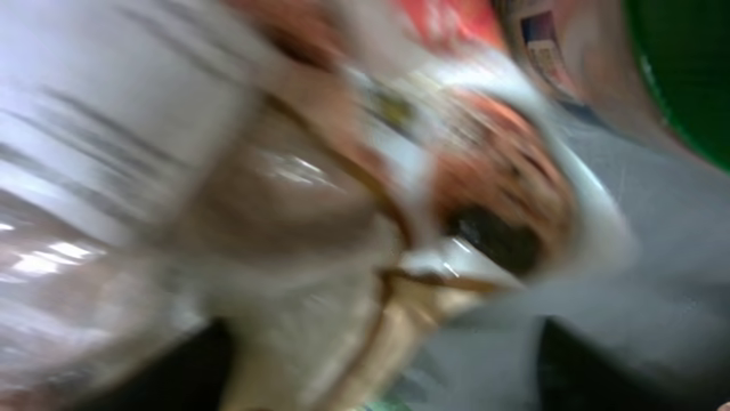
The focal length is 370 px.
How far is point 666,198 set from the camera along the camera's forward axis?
0.110 metres

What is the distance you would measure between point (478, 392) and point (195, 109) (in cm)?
14.1

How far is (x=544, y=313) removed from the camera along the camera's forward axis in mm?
128

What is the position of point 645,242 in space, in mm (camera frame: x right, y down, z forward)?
(87, 11, 115)

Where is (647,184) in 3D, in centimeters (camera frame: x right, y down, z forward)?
(8.4, -0.7, 10.9)

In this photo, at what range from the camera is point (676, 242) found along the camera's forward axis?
11.4 centimetres

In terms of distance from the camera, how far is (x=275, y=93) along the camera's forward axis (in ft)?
0.355

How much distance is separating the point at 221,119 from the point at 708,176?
0.143 meters

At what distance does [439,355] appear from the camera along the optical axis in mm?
138

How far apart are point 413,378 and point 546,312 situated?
55 mm

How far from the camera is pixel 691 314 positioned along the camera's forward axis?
12.0cm

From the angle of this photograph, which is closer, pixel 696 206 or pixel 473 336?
pixel 696 206

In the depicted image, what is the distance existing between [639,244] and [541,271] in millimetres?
30

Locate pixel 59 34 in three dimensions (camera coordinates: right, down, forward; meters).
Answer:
(-0.086, -0.048, 0.103)

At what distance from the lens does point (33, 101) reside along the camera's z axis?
107 mm

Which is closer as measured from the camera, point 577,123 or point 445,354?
point 577,123

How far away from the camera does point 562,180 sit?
0.110 meters

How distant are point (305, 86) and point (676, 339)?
14.6cm

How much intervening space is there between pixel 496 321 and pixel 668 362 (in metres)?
0.058

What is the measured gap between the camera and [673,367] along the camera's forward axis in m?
0.124
